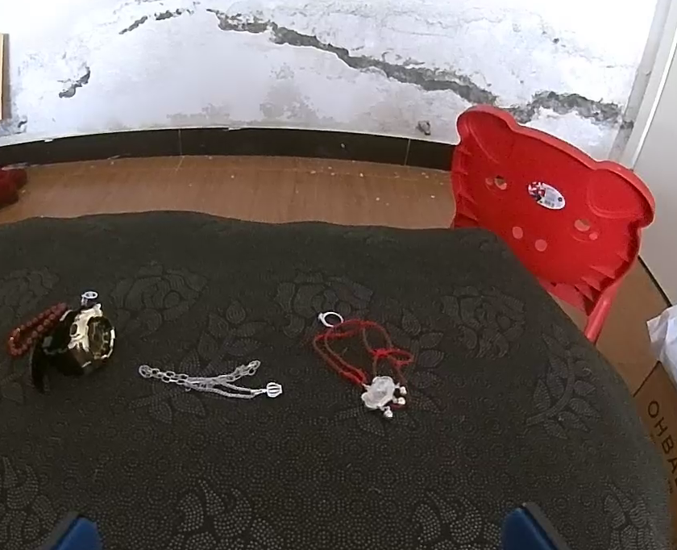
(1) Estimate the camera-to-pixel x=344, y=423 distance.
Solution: 0.37 m.
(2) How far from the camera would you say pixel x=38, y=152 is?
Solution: 1.60 m.
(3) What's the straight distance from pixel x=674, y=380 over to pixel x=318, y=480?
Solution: 0.72 m.
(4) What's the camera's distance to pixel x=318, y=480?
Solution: 0.33 m.
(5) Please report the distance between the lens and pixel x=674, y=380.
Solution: 0.71 m.
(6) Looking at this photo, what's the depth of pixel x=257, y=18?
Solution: 1.42 m.
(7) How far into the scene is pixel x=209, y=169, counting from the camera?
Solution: 1.62 m.
